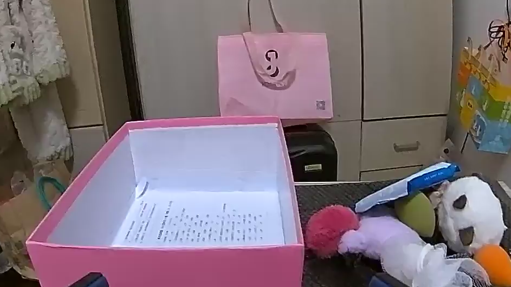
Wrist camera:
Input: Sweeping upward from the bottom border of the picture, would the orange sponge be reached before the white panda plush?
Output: yes
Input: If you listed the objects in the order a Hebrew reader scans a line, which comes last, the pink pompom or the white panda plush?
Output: the pink pompom
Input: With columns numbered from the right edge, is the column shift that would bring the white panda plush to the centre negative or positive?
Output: positive
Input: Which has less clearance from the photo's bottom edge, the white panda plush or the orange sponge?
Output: the orange sponge
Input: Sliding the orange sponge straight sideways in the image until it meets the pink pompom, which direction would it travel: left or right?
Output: left
